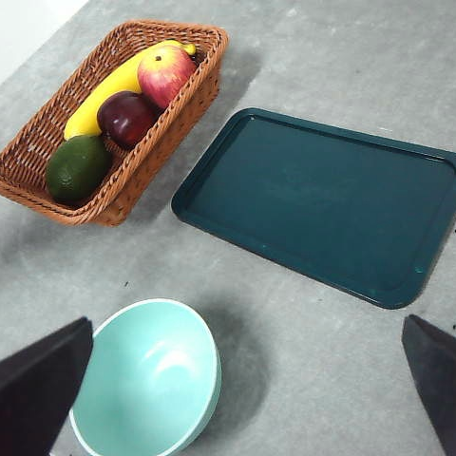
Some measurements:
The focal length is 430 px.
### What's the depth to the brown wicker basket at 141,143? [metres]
0.445

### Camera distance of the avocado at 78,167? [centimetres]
47.0

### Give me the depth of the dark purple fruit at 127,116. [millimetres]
484

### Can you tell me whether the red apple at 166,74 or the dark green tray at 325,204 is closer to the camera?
dark green tray

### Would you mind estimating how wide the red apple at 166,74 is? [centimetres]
5.8

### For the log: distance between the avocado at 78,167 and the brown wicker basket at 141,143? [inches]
3.2

